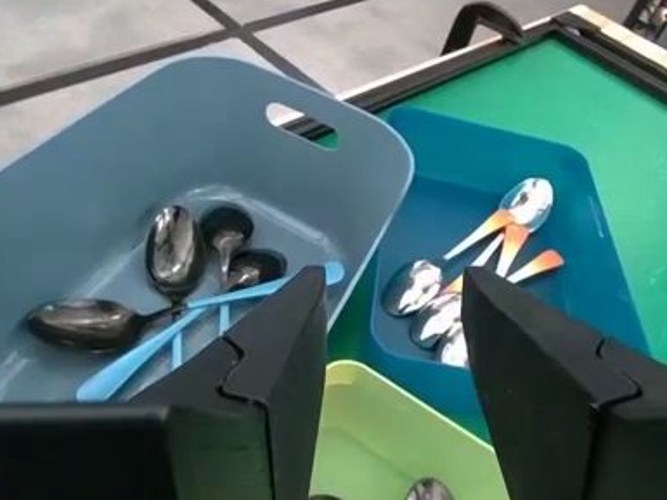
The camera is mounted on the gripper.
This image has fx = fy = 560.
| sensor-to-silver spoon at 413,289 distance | 43 cm |
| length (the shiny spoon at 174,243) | 7 cm |
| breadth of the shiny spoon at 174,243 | 4 cm |
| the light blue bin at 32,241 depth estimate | 31 cm |
